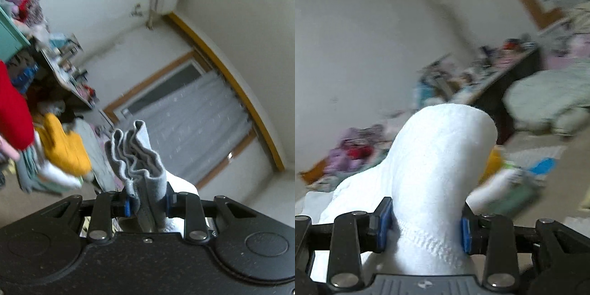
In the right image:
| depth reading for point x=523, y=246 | 0.1 m. |
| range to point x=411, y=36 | 2.0 m. |
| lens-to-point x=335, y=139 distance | 1.6 m. |
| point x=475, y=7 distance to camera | 2.0 m. |
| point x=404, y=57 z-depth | 2.0 m. |
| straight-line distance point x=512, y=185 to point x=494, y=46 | 1.8 m. |
